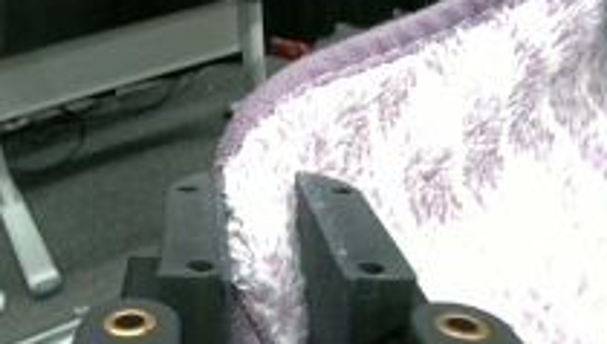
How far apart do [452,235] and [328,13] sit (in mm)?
2367

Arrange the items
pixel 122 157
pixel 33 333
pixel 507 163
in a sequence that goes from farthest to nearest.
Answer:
pixel 122 157
pixel 33 333
pixel 507 163

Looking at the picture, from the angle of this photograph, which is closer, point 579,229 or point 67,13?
point 579,229

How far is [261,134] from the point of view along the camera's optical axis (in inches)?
4.32

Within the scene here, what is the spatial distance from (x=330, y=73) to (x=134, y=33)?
153.1 centimetres

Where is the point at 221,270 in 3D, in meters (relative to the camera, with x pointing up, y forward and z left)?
(-0.012, 0.074, 0.010)

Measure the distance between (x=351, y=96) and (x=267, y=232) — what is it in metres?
0.036

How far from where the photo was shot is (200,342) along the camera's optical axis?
75 millimetres

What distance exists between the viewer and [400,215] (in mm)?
113

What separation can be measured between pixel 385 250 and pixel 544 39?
7.5 centimetres

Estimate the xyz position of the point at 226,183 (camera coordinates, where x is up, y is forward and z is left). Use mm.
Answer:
(-2, 100, 12)

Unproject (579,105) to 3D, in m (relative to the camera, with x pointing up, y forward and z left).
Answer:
(0.013, 0.137, -0.054)

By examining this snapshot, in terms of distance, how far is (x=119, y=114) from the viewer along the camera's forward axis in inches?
76.72

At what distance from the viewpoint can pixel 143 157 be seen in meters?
1.738

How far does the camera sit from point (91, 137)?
1.827 m

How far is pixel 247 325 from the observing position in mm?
88

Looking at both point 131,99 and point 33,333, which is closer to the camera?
point 33,333

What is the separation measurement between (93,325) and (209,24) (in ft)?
5.525

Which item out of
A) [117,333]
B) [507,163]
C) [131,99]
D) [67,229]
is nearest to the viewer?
[117,333]

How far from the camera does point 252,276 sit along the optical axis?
9.2 cm

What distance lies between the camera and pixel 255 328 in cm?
8.8

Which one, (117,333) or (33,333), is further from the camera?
(33,333)

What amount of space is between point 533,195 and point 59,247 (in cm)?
143.1
